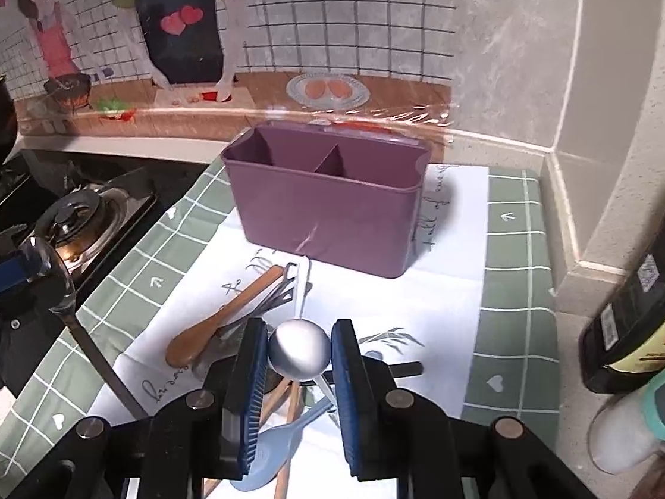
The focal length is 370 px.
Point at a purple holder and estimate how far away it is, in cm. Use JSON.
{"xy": [329, 194], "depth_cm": 31.1}
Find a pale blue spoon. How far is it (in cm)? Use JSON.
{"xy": [276, 444], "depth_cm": 23.5}
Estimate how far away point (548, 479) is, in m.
0.043
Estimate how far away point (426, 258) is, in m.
0.363
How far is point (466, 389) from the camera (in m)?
0.258
